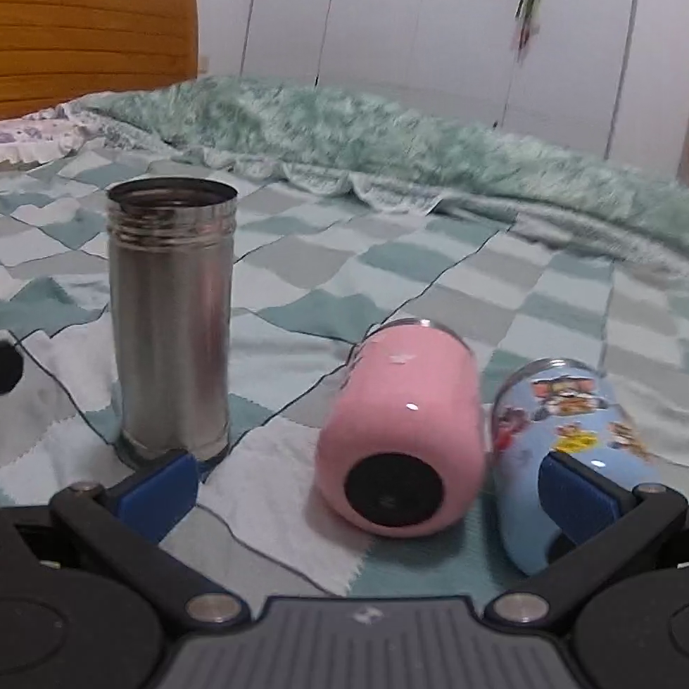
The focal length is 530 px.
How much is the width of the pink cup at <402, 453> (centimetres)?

7.5

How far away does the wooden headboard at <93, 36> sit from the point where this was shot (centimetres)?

135.6

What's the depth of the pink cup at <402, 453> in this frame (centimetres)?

22.0

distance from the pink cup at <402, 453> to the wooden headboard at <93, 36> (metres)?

1.794

